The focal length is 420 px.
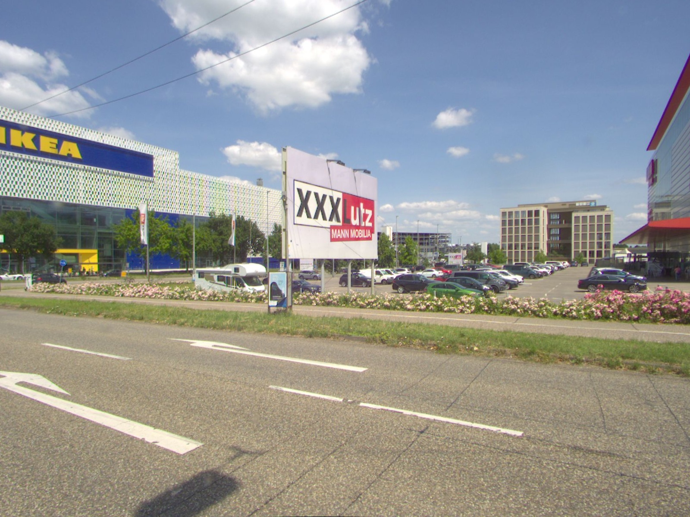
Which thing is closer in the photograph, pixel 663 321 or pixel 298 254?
pixel 663 321

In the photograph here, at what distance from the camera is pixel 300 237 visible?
17.2m

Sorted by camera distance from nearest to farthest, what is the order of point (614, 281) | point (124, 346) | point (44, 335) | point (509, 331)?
point (124, 346)
point (509, 331)
point (44, 335)
point (614, 281)

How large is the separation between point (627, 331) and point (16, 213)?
8568 cm

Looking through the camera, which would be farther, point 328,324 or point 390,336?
point 328,324

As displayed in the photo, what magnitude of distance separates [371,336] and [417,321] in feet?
7.67

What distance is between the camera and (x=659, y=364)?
6.50m

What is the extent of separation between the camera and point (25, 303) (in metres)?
16.2

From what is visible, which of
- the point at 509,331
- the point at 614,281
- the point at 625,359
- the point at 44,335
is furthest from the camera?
the point at 614,281

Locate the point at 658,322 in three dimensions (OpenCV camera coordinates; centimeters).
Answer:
(755, 149, 1072)

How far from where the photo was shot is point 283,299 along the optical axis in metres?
10.8

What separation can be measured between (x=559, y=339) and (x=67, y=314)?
14.6m

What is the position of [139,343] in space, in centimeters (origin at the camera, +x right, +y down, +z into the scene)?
(-424, 168, 848)

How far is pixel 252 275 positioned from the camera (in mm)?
35087

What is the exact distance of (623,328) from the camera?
385 inches

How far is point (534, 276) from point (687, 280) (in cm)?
1645

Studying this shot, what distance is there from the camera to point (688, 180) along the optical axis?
199ft

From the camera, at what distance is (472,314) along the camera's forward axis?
12.7 m

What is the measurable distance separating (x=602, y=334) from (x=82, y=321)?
13203mm

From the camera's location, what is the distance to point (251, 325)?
10.2 metres

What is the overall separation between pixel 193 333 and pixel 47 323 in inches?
199

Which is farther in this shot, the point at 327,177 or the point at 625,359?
the point at 327,177

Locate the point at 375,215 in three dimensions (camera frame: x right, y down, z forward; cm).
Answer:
(165, -224, 2318)
